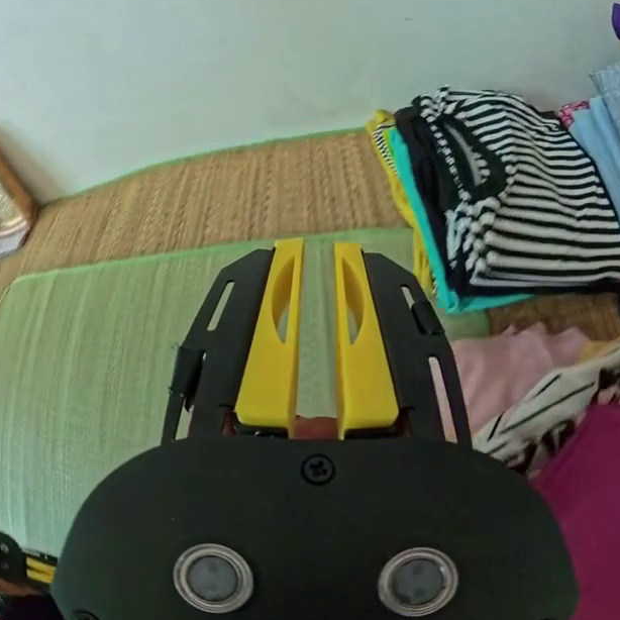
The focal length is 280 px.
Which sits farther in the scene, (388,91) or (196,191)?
(196,191)

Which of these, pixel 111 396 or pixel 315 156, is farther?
pixel 315 156

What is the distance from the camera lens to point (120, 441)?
1.252 feet

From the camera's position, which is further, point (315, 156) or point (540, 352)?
point (315, 156)

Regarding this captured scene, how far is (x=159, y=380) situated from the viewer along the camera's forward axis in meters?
0.411

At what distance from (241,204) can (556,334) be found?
56.3 cm

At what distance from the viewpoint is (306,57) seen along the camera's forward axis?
368 mm

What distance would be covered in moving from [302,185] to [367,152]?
147 mm

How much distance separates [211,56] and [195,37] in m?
0.048

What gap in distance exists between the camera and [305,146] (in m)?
0.520

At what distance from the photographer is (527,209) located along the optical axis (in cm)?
26.7

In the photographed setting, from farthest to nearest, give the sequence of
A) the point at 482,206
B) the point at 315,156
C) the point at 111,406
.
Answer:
the point at 315,156 > the point at 111,406 > the point at 482,206

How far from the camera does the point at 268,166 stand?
1.710ft

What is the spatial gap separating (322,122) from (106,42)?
1.630 ft

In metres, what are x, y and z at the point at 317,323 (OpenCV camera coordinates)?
(0.010, 0.019, 0.386)

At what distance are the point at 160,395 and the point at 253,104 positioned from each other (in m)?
0.563

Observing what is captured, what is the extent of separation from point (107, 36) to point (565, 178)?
0.848 m

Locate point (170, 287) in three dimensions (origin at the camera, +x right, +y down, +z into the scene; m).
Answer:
(-0.247, -0.032, 0.466)

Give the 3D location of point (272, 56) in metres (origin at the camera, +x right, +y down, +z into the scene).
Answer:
(-0.074, -0.446, 0.366)

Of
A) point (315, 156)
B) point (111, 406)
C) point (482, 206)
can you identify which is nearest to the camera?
point (482, 206)

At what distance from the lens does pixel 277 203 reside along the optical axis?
48.3 cm

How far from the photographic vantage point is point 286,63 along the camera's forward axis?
0.379m

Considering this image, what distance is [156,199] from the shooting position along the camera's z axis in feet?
1.845
